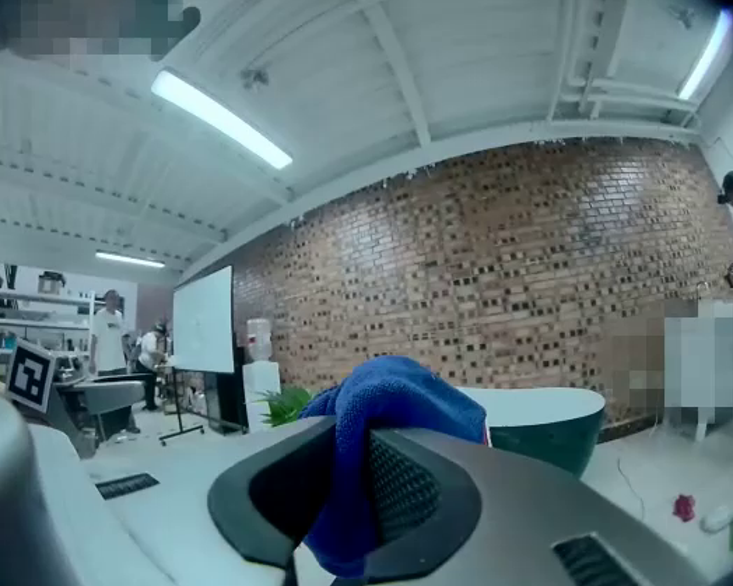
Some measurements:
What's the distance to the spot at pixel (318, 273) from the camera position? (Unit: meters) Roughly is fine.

Roughly 2.36 m.

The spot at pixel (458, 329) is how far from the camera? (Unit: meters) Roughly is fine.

It's about 1.68 m away.

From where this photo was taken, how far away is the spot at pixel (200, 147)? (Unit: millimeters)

Around 1643 mm.

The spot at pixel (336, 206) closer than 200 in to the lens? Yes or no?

Yes.

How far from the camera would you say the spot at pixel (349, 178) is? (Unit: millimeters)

2404 mm.

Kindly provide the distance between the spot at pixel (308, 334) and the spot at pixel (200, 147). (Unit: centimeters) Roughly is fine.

Looks like 241 cm.

